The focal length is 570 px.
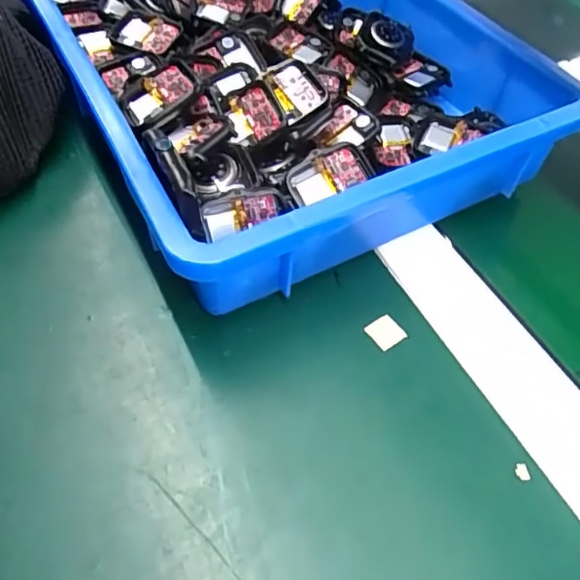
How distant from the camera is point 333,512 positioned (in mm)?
233

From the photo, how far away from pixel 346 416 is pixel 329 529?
0.155 ft

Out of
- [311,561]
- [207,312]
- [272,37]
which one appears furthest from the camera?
[272,37]

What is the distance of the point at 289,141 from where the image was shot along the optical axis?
0.298m

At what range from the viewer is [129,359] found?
270 mm

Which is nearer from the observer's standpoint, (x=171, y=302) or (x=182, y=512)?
(x=182, y=512)

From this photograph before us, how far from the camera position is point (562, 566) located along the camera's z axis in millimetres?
219

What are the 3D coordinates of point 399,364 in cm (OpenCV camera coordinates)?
(5.2, 3.5, 27.3)

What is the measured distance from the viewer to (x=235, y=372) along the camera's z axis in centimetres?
26.9

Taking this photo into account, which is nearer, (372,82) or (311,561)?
(311,561)

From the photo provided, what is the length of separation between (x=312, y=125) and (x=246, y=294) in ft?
0.337

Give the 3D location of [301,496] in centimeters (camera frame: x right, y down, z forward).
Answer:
(0.5, 8.2, 23.6)

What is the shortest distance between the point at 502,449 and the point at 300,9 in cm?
33.0

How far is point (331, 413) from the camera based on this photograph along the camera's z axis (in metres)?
0.258

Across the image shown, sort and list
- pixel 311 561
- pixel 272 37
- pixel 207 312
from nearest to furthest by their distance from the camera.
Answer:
pixel 311 561 → pixel 207 312 → pixel 272 37

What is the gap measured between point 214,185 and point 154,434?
116 mm

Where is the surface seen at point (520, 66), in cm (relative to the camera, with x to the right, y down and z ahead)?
(14.2, -13.8, 33.5)

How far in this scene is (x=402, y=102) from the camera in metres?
0.378

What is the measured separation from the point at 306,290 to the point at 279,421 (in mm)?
71

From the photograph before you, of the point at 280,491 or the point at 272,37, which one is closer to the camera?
the point at 280,491

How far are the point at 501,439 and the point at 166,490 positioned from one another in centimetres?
14.4

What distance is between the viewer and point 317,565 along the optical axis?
221 millimetres

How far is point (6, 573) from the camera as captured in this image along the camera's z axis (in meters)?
0.214
